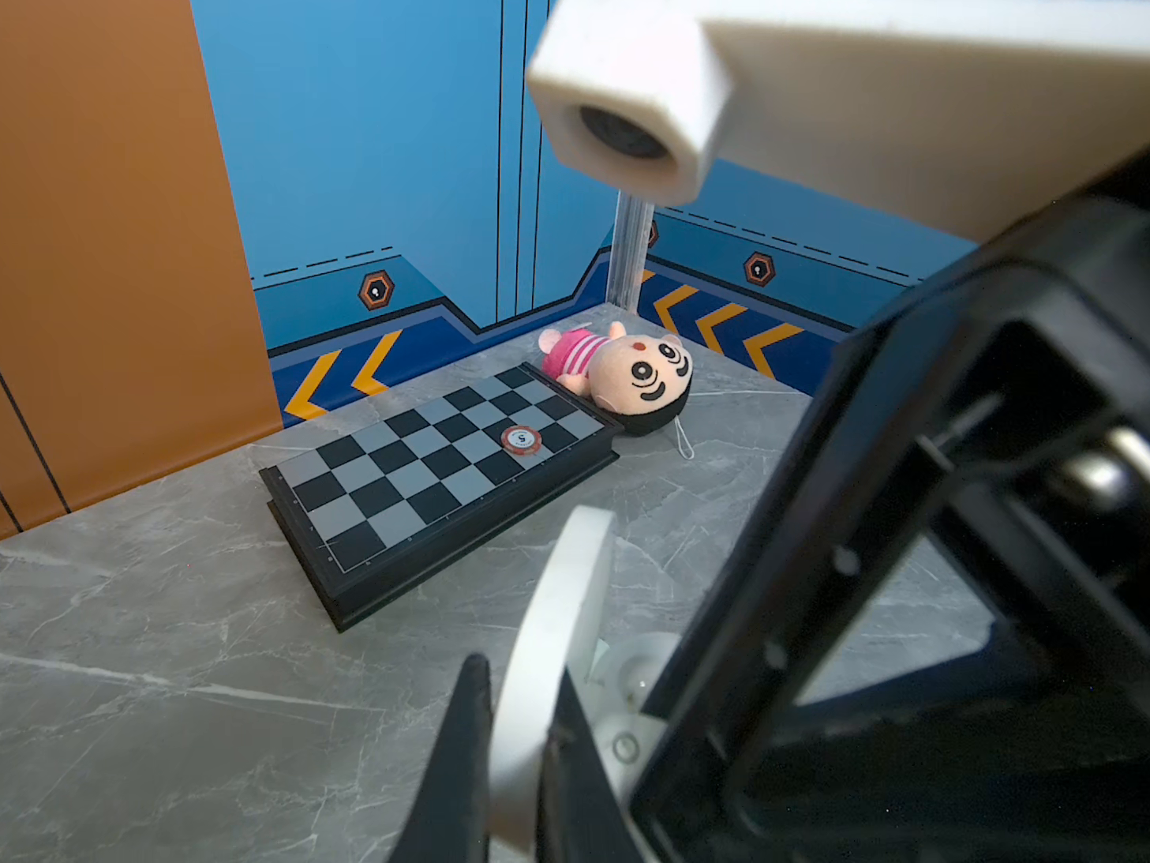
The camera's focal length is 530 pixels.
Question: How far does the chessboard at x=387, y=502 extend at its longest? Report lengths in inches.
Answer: 12.4 in.

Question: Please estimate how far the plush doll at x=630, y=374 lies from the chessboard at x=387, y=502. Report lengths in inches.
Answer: 10.9 in.

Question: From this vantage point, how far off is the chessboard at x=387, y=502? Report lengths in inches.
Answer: 17.8 in.

